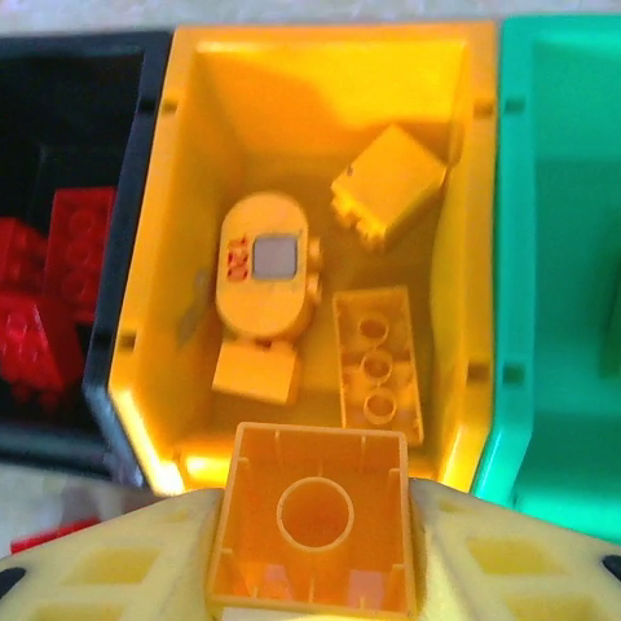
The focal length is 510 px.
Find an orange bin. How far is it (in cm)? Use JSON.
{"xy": [271, 109], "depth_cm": 22.2}
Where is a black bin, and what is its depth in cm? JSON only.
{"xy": [1, 122], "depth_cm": 25.2}
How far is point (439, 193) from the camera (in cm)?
22.4
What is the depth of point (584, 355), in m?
0.218
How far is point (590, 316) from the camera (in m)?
0.221
